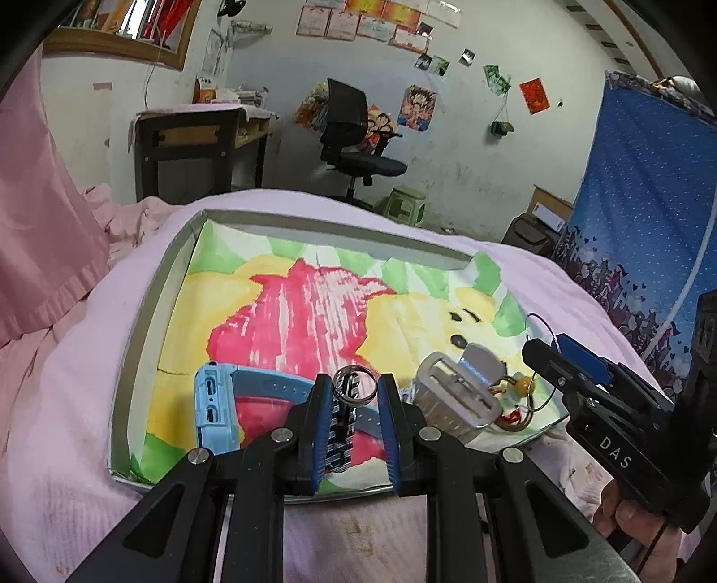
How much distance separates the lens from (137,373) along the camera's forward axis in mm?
112

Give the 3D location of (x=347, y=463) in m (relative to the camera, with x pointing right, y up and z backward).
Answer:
(-0.003, -0.072, -0.118)

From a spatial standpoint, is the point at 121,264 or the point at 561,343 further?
the point at 121,264

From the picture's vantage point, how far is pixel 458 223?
2.327 meters

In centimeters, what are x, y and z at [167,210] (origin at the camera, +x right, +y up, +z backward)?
(-44.4, 24.2, -51.4)

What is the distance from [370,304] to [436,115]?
2.180 metres

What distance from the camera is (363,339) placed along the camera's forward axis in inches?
8.36

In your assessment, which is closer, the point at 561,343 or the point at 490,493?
the point at 490,493

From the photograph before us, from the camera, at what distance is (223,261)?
0.225 metres

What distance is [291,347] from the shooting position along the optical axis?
0.611 feet

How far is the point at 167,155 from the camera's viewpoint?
0.657 meters

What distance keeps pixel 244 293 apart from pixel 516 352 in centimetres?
27.7

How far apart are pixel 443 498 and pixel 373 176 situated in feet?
7.204

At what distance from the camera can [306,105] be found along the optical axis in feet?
4.984

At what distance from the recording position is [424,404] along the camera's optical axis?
0.165 meters

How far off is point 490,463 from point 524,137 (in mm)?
2849

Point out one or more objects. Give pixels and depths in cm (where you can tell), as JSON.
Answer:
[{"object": "blue watch", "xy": [215, 399], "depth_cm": 9.9}, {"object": "key ring", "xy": [354, 384]}, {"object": "blue curtain", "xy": [650, 224]}, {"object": "metal tray", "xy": [135, 341], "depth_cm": 11.5}, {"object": "clear box", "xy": [457, 395]}]

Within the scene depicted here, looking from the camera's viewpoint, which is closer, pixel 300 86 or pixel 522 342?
pixel 522 342
